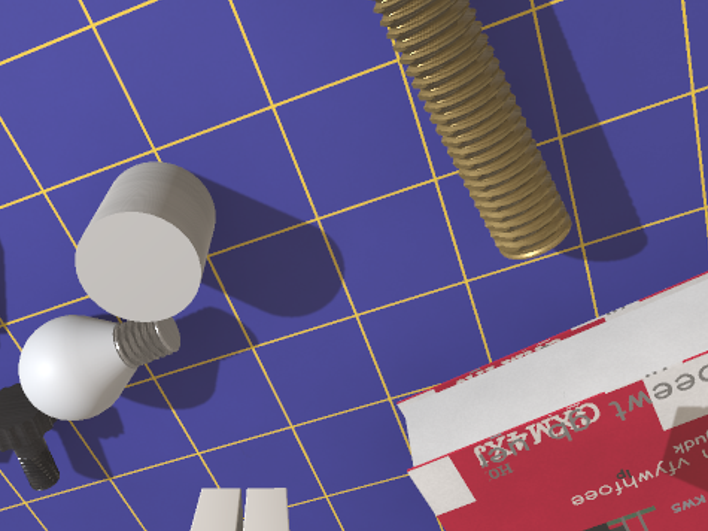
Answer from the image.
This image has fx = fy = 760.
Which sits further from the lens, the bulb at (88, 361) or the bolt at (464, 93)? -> The bulb
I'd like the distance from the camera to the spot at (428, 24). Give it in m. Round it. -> 0.17m
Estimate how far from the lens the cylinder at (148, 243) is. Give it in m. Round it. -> 0.18m
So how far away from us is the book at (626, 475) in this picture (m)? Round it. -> 0.22m
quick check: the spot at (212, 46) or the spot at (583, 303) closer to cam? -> The spot at (212, 46)
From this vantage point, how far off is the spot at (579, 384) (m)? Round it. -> 0.22m
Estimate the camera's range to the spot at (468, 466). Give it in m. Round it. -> 0.22m
